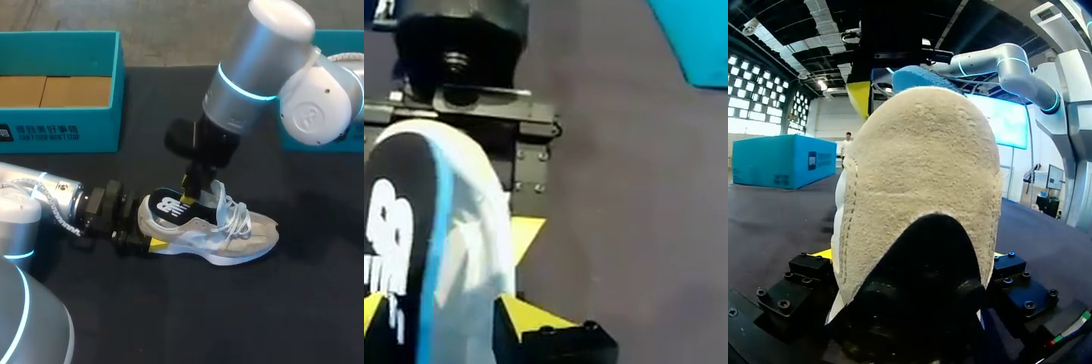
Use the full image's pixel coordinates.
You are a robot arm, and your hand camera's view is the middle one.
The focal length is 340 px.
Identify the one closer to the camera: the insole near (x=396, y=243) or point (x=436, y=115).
the insole near (x=396, y=243)
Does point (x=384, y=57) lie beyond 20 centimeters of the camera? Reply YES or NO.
YES
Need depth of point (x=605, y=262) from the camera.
24.1 centimeters
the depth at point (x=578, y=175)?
26.0 centimeters
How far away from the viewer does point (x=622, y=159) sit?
27.0 centimeters
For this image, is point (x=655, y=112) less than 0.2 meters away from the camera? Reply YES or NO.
NO
